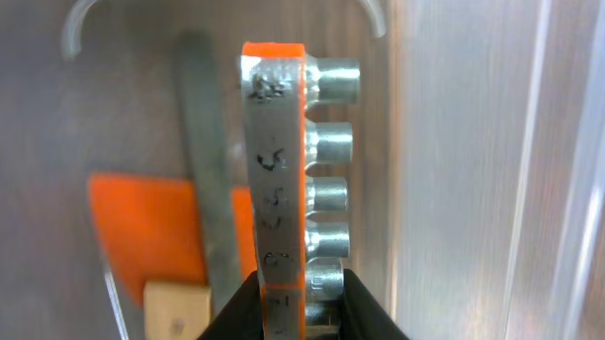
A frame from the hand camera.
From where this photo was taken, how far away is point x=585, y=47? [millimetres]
The depth is 153 mm.
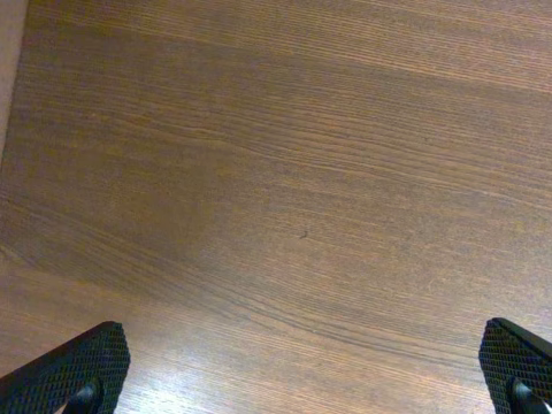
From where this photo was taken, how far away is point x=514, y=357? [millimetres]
The depth is 77 mm.
